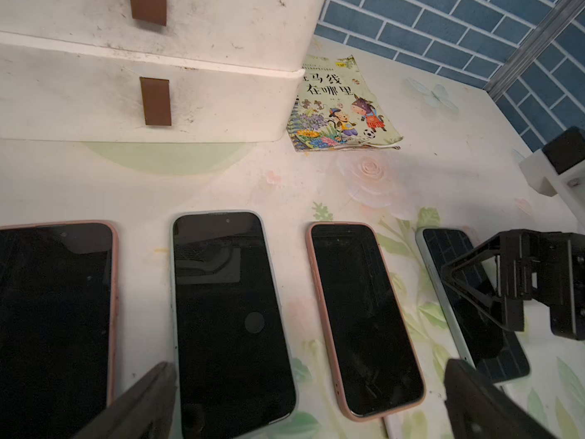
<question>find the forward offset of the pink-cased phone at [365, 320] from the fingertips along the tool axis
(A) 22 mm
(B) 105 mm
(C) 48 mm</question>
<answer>(B)</answer>
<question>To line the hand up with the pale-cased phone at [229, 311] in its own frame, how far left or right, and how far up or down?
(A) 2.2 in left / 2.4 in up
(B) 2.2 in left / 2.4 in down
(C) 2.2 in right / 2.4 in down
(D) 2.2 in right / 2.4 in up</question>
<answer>(B)</answer>
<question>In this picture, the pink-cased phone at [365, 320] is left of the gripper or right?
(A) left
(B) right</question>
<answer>(B)</answer>
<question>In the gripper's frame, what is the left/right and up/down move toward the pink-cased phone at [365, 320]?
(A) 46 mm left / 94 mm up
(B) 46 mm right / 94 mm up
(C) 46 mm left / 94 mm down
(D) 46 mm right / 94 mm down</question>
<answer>(D)</answer>
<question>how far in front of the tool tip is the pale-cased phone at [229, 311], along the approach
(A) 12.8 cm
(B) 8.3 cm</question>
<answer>(B)</answer>
